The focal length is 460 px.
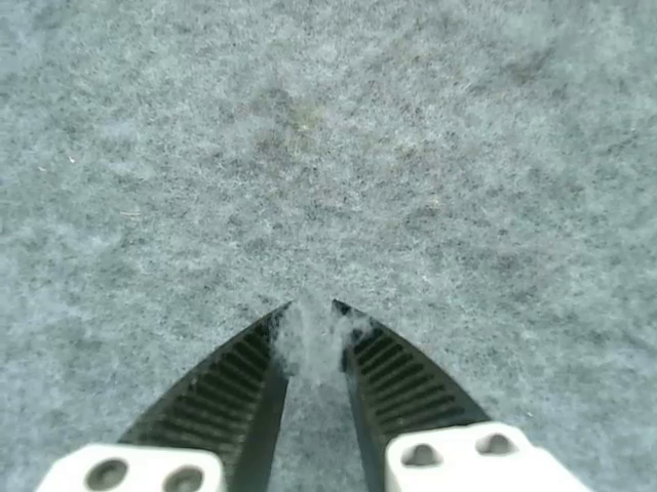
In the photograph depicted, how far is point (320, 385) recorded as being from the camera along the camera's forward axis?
0.135 metres

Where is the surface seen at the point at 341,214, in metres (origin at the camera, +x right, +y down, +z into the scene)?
(0.004, -0.009, 0.140)

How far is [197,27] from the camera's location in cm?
14.8

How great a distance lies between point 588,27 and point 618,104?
0.026 meters

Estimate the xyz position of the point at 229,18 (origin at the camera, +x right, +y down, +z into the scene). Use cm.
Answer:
(-3.1, -7.1, 14.8)

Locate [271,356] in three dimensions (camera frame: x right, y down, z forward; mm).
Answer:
(-14, 28, 115)

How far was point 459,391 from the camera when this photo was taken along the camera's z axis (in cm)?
9.5

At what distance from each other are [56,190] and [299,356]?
0.092 metres

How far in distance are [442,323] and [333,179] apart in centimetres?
5.4

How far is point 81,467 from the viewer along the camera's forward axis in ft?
0.231

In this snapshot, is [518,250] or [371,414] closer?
[371,414]

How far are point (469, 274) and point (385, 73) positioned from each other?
67 millimetres

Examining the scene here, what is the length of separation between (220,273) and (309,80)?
6.6cm

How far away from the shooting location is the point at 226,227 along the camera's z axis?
0.141 m

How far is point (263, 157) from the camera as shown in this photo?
143 millimetres

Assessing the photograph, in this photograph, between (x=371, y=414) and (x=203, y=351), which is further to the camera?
(x=203, y=351)

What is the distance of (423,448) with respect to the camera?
0.075 metres

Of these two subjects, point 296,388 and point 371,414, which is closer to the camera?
point 371,414

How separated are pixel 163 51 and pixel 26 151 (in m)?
0.054

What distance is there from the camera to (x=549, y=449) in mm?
131

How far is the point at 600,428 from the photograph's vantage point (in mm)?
131
